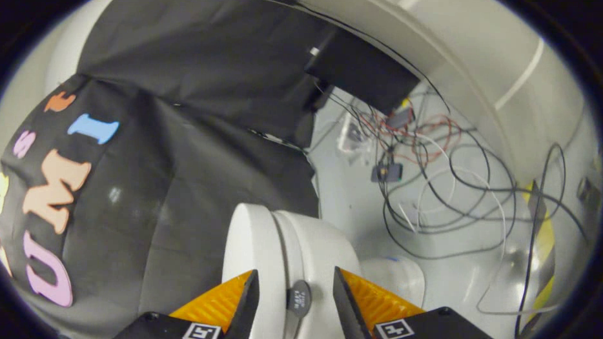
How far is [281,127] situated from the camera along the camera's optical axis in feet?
3.488

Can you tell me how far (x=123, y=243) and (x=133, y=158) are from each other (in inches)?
16.43

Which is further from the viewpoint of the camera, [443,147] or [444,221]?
[443,147]

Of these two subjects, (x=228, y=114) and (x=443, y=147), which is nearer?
(x=443, y=147)

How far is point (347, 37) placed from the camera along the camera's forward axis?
41.7cm

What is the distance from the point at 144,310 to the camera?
39.3 centimetres

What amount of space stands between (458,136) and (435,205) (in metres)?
0.162

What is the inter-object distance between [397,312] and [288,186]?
0.859 metres

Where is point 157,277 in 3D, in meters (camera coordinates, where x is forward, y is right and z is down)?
(0.507, -0.498, 0.411)

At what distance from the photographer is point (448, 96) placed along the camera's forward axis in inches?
14.68

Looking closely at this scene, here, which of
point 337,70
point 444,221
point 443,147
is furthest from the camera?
point 337,70

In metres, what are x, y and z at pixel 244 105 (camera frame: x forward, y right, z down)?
(0.973, -0.276, -0.366)

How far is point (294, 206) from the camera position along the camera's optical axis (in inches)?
33.17

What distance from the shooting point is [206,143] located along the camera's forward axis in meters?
0.925

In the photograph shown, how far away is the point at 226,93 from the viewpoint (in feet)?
3.046

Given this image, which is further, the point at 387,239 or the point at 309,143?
the point at 309,143

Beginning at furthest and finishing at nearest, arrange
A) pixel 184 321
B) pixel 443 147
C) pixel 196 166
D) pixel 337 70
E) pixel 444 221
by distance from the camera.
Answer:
pixel 196 166
pixel 337 70
pixel 443 147
pixel 444 221
pixel 184 321

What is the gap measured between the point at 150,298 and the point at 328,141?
0.990 metres

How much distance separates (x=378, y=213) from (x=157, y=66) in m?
1.183

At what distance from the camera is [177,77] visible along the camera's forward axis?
0.816 m

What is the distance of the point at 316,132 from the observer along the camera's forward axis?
1.057 metres

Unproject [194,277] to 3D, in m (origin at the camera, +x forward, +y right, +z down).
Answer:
(0.590, -0.384, 0.430)

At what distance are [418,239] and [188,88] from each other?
3.645 feet
